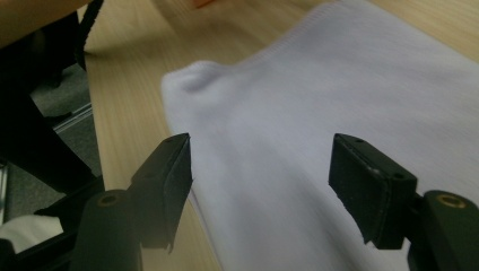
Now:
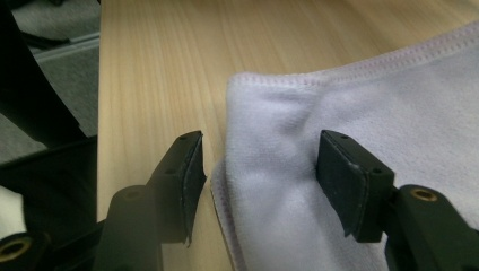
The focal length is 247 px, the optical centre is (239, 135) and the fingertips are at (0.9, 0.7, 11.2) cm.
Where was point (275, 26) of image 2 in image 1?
[198, 54]
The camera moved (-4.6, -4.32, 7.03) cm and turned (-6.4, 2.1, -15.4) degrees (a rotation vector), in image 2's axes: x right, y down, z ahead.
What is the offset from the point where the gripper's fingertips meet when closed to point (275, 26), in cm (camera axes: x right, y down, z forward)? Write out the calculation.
Same point in image 1: (198, 54)
Lens distortion: small
With the camera's turn undone = (198, 54) rotated by (6.4, -2.1, 15.4) degrees = (215, 12)
Shift in x = 215 - 275 = -60 px
Pixels from centre = 215 - 239 = -24 px
Depth = (focal length * move right - pixels from centre * move ahead) / shift = (247 * (-4.6) - (-24) * 7.03) / (-60) = (-1136.2 - (-168.72)) / (-60) = -967.48 / (-60) = 16.1 cm
Right of the camera = (x - centre x) * depth / focal length = (275 - 239) * 16.1 / 247 = 2.3 cm
Down from the camera = (y - centre y) * depth / focal length = (26 - 135) * 16.1 / 247 = -7.1 cm
Offset = (right, down, depth) - fingertips = (2.3, -7.1, 16.1) - (0.9, 0.7, 11.2) = (1.4, -7.8, 4.9) cm
Between the fingers? no
